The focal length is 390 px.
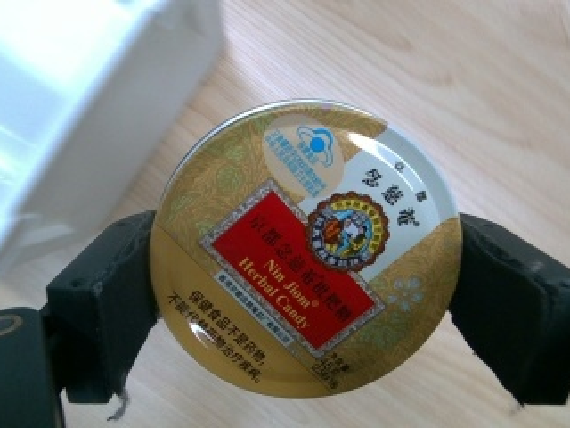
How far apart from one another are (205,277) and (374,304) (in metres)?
0.036

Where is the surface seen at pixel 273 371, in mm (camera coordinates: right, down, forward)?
(-3, 34, 84)

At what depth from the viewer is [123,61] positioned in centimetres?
21.7

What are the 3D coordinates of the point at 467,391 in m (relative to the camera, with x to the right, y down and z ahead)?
(0.119, 0.116, 0.257)

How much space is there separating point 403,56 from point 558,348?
20.9 centimetres

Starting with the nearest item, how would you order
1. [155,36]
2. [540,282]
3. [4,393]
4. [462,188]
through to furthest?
[4,393] → [540,282] → [155,36] → [462,188]

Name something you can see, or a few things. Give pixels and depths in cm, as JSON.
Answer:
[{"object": "round gold candy tin", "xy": [305, 245], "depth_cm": 7.9}]

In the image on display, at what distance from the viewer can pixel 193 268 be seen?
3.11 inches

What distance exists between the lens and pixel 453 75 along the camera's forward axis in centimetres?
24.1

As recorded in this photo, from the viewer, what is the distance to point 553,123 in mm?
248

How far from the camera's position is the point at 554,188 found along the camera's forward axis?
0.251m

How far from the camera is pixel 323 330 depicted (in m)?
0.083

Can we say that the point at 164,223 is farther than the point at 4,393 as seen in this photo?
Yes

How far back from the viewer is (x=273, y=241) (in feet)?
0.257

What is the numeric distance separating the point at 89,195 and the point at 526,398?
0.736 feet

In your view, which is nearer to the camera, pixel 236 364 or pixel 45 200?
pixel 236 364

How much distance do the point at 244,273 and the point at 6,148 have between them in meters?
0.220

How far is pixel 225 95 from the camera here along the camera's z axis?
0.231m
